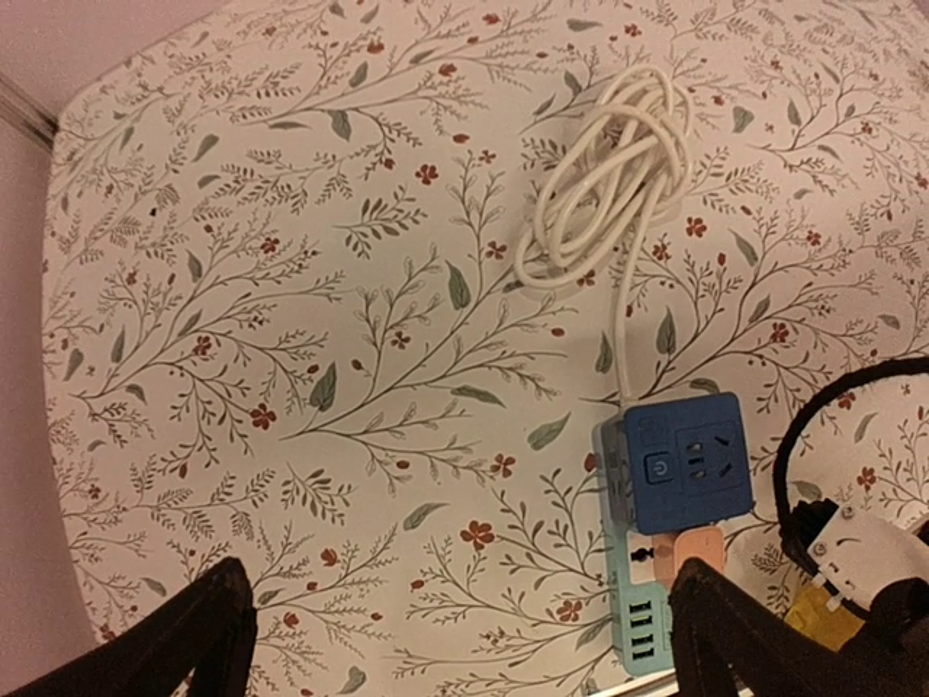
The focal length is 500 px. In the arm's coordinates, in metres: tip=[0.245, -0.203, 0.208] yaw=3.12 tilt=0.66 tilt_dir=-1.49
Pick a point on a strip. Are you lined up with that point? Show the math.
Strip: at (639, 617)
Going straight down, the gripper lands at: (488, 502)
Error right in the image ≈ 0.089 m
Error up in the image ≈ -0.069 m
Image right, in the arm's axes = (cos(yaw), sin(yaw)) = (cos(3.12), sin(3.12)) = (-1.000, 0.022)
Image up, in the arm's axes = (-sin(yaw), cos(yaw)) = (-0.022, -1.000)
Move = error right · image right + error up · image up = 0.089 · (-1.000, 0.022) + (-0.069) · (-0.022, -1.000) = (-0.087, 0.071) m
Target = tip + move = (0.245, -0.203) + (-0.087, 0.071) = (0.158, -0.132) m
Length of the move = √((-0.087)² + 0.071²) = 0.112 m
Lined up (within 0.02 m)? 0.112 ≥ 0.02, so no
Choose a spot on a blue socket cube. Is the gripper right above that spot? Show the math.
Blue socket cube: at (690, 462)
Going straight down, the gripper lands at: (488, 502)
Error right in the image ≈ 0.094 m
Error up in the image ≈ 0.024 m
Image right, in the arm's axes = (cos(yaw), sin(yaw)) = (cos(3.12), sin(3.12)) = (-1.000, 0.022)
Image up, in the arm's axes = (-sin(yaw), cos(yaw)) = (-0.022, -1.000)
Move = error right · image right + error up · image up = 0.094 · (-1.000, 0.022) + 0.024 · (-0.022, -1.000) = (-0.095, -0.022) m
Target = tip + move = (0.245, -0.203) + (-0.095, -0.022) = (0.150, -0.225) m
Length of the move = √((-0.095)² + (-0.022)²) = 0.098 m
Lined up (within 0.02 m)? 0.098 ≥ 0.02, so no
